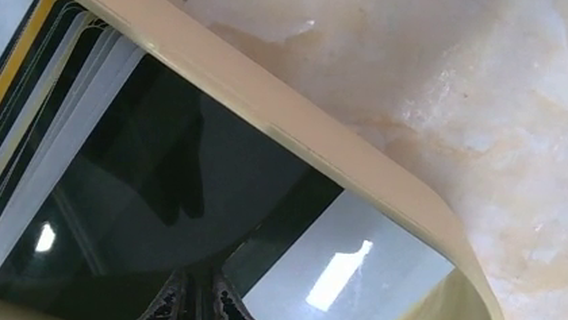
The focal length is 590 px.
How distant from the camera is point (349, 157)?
0.131m

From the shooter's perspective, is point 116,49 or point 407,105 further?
point 407,105

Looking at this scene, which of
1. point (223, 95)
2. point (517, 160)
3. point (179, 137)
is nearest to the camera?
point (223, 95)

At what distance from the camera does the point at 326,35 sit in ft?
0.504

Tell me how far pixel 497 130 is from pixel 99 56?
0.332ft

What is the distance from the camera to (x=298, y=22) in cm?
15.3

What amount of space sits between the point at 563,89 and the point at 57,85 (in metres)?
0.122

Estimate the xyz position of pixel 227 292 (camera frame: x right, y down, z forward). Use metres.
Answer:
(-0.012, 0.028, 0.122)

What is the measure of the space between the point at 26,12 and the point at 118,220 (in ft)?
0.182

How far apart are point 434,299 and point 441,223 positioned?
0.036m

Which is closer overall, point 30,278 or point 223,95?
point 223,95

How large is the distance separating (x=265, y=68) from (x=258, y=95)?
0.032 meters

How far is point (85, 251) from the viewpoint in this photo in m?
0.151

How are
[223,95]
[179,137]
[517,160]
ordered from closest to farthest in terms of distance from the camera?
[223,95], [179,137], [517,160]

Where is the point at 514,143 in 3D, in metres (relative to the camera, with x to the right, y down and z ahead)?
(0.059, -0.004, 0.159)

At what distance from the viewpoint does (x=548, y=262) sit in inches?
6.69

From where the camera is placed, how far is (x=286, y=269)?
0.536 ft

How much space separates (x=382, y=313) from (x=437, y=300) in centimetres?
1.5

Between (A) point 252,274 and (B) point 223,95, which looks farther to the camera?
(A) point 252,274

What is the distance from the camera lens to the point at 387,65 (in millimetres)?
155

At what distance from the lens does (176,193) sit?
0.148m

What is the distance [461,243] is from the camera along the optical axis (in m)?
0.137

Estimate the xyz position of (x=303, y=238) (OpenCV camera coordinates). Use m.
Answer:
(0.005, 0.021, 0.160)
